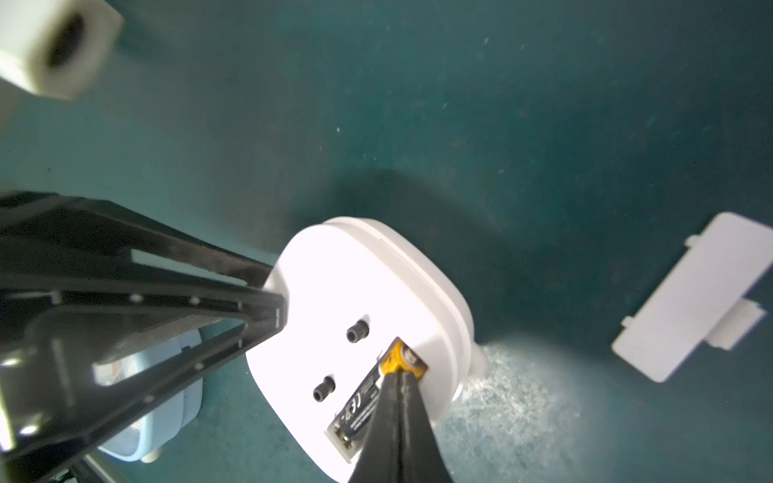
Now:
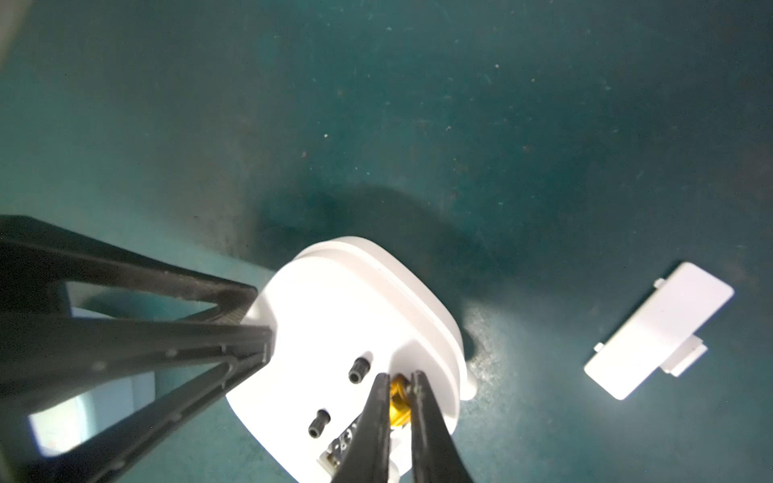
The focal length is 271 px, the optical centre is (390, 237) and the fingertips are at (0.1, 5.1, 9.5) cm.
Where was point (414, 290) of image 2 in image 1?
[414, 259]
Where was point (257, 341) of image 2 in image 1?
[269, 304]
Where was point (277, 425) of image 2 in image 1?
[289, 392]
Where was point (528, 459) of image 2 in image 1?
[557, 461]
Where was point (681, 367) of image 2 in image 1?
[732, 338]
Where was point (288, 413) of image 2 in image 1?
[298, 376]
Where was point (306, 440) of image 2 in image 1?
[312, 406]
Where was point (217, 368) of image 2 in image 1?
[236, 328]
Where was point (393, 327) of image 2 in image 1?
[393, 292]
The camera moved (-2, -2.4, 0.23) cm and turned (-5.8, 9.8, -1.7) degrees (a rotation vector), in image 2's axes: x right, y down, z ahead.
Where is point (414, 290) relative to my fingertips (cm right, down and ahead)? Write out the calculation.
Match in image 1: (414, 259)
Lens distortion: small
Without the rotation = (414, 259) rotated by (5.8, -9.8, 1.7) degrees = (367, 231)
Shift in y = 231 - 290 = -59 px
Pixels from centre = 231 - 237 = -6 px
Depth = (focal length * move down - pixels from centre * move ahead) / shift = (271 * (-2.4) - (-6) * 0.23) / (-59) = (-650.4 - (-1.38)) / (-59) = -649.02 / (-59) = 11.0 cm
Right of the camera: about 1.0 cm
Down from the camera: about 2.0 cm
From the fingertips = (right, down, depth) - fingertips = (1.0, 2.0, 11.0) - (0.1, 5.1, 9.5) = (0.9, -3.1, 1.5) cm
Would closing now pinch that exact spot? no
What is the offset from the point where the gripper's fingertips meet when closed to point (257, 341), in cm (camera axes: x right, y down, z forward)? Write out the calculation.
Match in image 1: (269, 304)
Lens distortion: small
Without the rotation = (269, 304) rotated by (5.8, -9.8, 1.7) degrees = (210, 276)
Shift in y = 276 - 341 = -65 px
Pixels from centre = 276 - 237 = 39 px
Depth = (focal length * move down - pixels from centre * move ahead) / shift = (271 * (-2.4) - 39 * 0.23) / (-65) = (-650.4 - 8.97) / (-65) = -659.37 / (-65) = 10.1 cm
Right of the camera: about -5.0 cm
Down from the camera: about 3.6 cm
From the fingertips = (right, down, depth) - fingertips = (-5.0, 3.6, 10.1) - (0.1, 5.1, 9.5) = (-5.1, -1.5, 0.6) cm
Would closing now pinch that exact spot? no
